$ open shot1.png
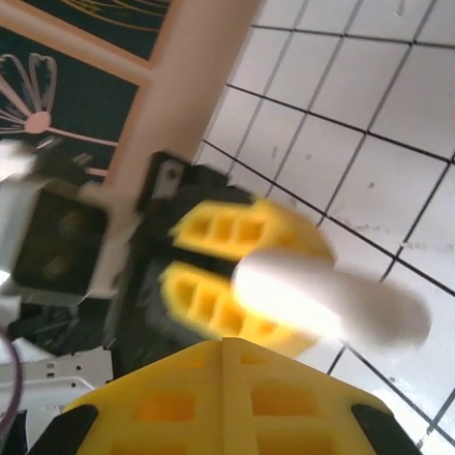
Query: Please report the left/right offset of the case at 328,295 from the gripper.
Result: right by 3.0 centimeters
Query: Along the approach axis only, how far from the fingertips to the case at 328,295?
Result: 2.5 centimeters
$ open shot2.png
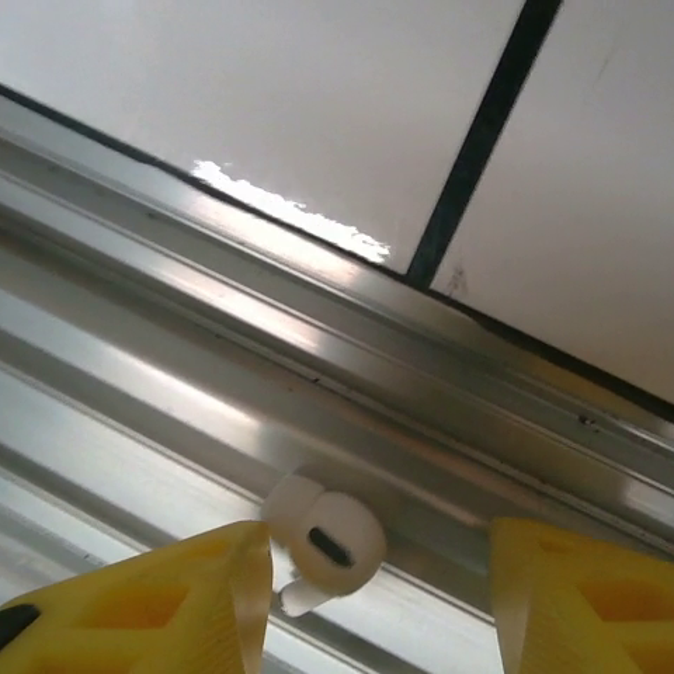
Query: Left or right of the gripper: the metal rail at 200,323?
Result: left
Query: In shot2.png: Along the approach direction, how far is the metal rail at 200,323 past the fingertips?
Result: 2.3 centimeters
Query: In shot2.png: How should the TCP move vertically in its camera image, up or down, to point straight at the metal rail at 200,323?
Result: up
